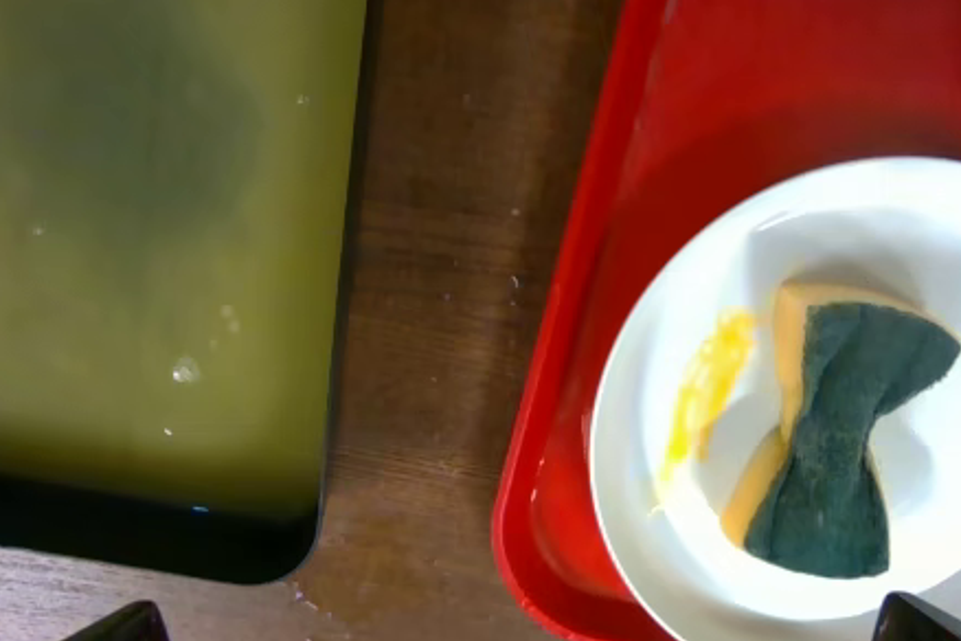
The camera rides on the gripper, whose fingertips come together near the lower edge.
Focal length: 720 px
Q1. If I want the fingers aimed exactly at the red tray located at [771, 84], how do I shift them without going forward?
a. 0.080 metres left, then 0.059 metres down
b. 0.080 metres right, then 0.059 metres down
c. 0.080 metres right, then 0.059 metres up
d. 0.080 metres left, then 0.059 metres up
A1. c. 0.080 metres right, then 0.059 metres up

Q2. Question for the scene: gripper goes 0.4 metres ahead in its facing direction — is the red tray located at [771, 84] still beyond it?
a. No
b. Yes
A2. a. No

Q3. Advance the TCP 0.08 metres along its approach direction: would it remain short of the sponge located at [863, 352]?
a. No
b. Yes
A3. b. Yes

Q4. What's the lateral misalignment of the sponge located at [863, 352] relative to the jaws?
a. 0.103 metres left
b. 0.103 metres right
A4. b. 0.103 metres right

